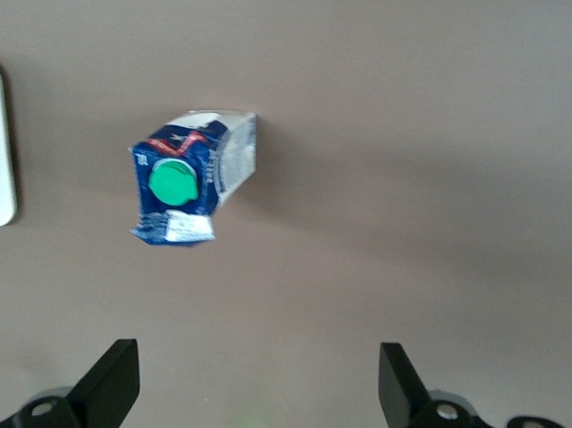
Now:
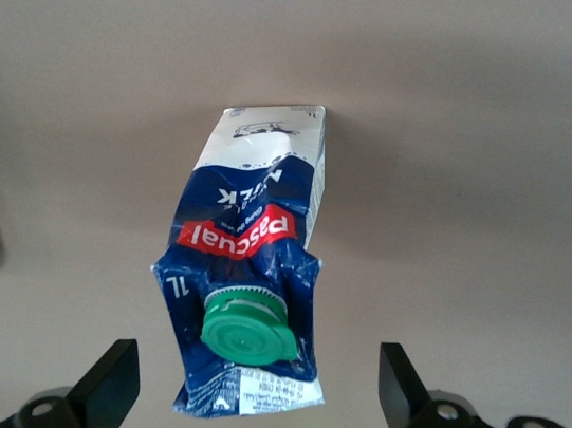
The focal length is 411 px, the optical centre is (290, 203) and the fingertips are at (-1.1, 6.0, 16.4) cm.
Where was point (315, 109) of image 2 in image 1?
[247, 112]
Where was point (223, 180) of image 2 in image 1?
[176, 131]
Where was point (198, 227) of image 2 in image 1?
[157, 140]
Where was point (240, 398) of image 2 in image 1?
[169, 231]
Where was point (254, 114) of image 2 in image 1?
[206, 110]
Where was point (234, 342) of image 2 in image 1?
[166, 188]
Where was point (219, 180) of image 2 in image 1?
[174, 130]
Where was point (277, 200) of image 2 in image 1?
[200, 132]
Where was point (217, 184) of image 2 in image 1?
[172, 131]
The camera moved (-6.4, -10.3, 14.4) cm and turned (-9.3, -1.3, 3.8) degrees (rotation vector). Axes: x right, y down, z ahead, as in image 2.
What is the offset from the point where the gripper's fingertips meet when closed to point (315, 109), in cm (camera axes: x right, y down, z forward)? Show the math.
Match in image 1: (247, 112)
Lens distortion: small
Corrected for the turn = (247, 112) rotated by (9.3, 1.3, -3.8) degrees = (246, 42)
Parallax in x = 246 - 315 = -69 px
Pixels from centre = 246 - 290 = -44 px
Depth = (focal length * move right - pixels from centre * move ahead) / parallax = (411 * (-6.4) - (-44) * 14.4) / (-69) = (-2630.4 - (-633.6)) / (-69) = -1996.8 / (-69) = 28.9 cm
Right of the camera = (x - centre x) * depth / focal length = (315 - 290) * 28.9 / 411 = 1.8 cm
Down from the camera = (y - centre y) * depth / focal length = (109 - 203) * 28.9 / 411 = -6.6 cm
Offset = (right, down, depth) - fingertips = (1.8, -6.6, 28.9) - (-1.1, 6.0, 16.4) = (2.9, -12.6, 12.5) cm
Would the fingertips close on that exact spot? no
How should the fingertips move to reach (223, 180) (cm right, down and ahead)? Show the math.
Match in image 1: (176, 131)
Lens distortion: small
Corrected for the turn = (176, 131) rotated by (9.3, 1.3, -3.8) degrees = (175, 68)
Parallax in y = 68 - 180 = -112 px
Pixels from centre = 68 - 203 = -135 px
Depth = (focal length * move down - pixels from centre * move ahead) / parallax = (411 * (-10.3) - (-135) * 14.4) / (-112) = (-4233.3 - (-1944)) / (-112) = -2289.3 / (-112) = 20.4 cm
Right of the camera = (x - centre x) * depth / focal length = (223 - 290) * 20.4 / 411 = -3.3 cm
Down from the camera = (y - centre y) * depth / focal length = (180 - 203) * 20.4 / 411 = -1.1 cm
Offset = (right, down, depth) - fingertips = (-3.3, -1.1, 20.4) - (-1.1, 6.0, 16.4) = (-2.2, -7.1, 4.0) cm
Would the fingertips close on that exact spot? no
